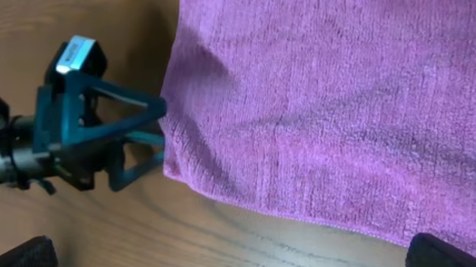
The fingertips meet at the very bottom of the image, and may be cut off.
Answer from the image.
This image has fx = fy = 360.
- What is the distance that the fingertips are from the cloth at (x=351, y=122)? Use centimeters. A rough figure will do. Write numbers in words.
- twenty centimetres
